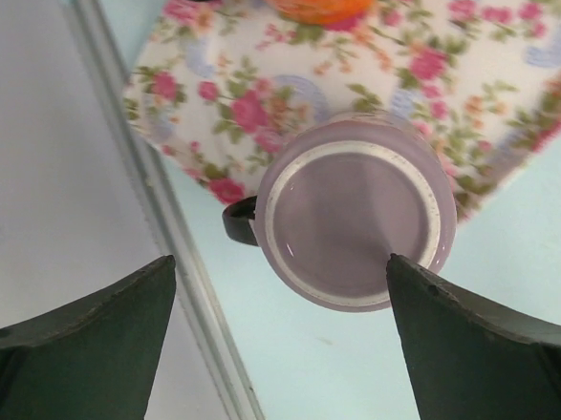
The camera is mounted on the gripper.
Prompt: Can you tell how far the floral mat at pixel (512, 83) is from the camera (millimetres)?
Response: 194

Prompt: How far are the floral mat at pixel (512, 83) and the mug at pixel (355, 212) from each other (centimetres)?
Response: 12.5

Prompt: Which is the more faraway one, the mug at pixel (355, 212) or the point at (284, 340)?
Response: point at (284, 340)

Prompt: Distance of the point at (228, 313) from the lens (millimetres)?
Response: 285

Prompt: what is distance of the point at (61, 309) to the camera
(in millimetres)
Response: 93

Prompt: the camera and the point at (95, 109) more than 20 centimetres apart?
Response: yes

